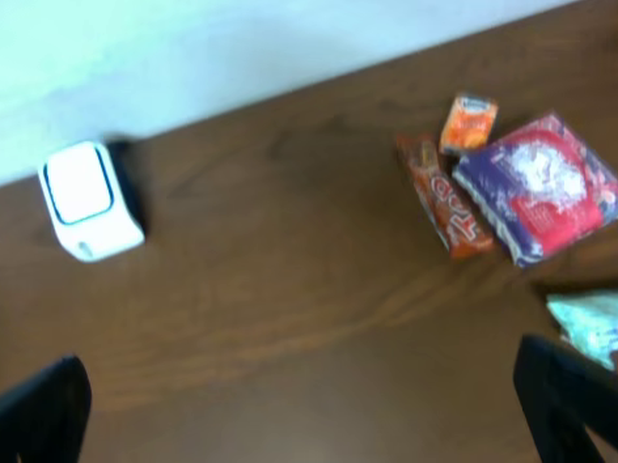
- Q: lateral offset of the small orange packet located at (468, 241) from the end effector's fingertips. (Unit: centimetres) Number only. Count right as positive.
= 19
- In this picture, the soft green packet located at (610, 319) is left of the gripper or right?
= right
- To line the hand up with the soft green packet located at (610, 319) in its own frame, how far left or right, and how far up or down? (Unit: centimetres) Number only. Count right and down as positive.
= [30, 17]
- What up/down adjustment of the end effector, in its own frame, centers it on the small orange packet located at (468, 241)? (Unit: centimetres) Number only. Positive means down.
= 13
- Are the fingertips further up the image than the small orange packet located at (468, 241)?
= no
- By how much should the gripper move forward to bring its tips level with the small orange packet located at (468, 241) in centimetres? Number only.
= 34
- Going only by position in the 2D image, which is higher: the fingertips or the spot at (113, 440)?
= the fingertips
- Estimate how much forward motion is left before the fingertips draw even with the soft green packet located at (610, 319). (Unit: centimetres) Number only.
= 25
